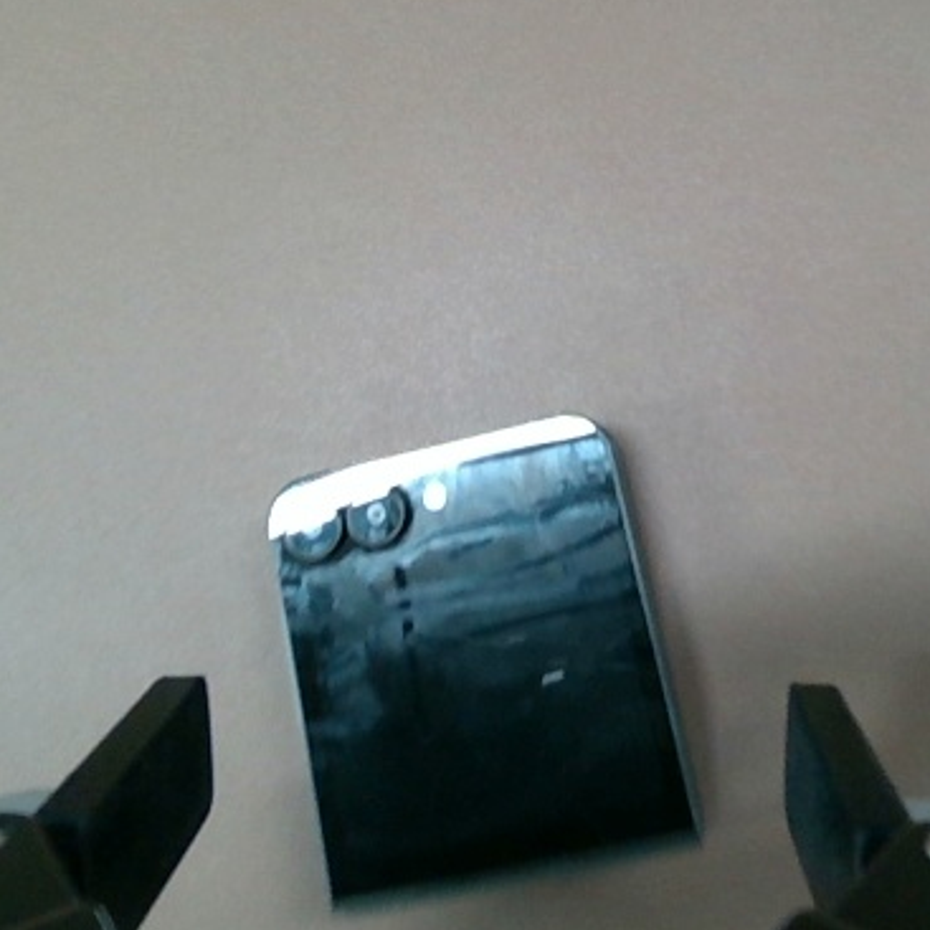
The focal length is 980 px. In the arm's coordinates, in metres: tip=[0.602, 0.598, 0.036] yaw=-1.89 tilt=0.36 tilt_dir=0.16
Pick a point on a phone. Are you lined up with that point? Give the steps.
Phone: at (490, 715)
Spot straight below the gripper: (541, 683)
Gap right in the picture: about -0.011 m
Gap up in the picture: about -0.006 m
Picture right, in the arm's axes = (cos(yaw), sin(yaw)) = (cos(-1.89), sin(-1.89)) = (-0.314, -0.949)
Picture up, in the arm's axes = (-sin(yaw), cos(yaw)) = (0.949, -0.314)
Move = gap right * picture right + gap up * picture up = -0.011 * (-0.314, -0.949) + (-0.006) * (0.949, -0.314) = (-0.002, 0.012) m
Target = tip + move = (0.602, 0.598) + (-0.002, 0.012) = (0.600, 0.610) m
Distance to move = sqrt((-0.002)^2 + 0.012^2) = 0.012 m
Lined up (within 0.02 m)? 0.012 < 0.02, so yes
